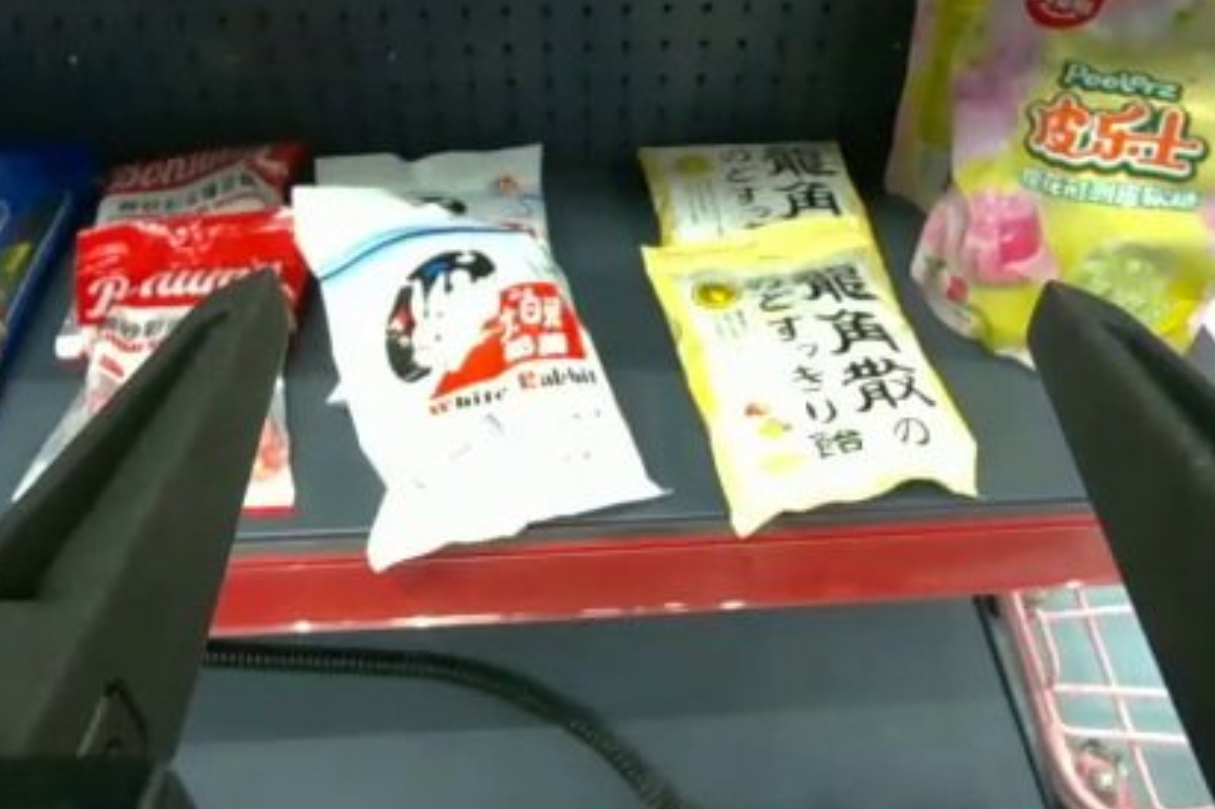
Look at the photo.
**Question:** Estimate the white bag at column 486, row 413's real width, not how big it looks in the image.
**Answer:** 9.9 cm

**Question:** If I'm looking through this camera, how far away is the white bag at column 486, row 413?
**Answer:** 38.1 cm

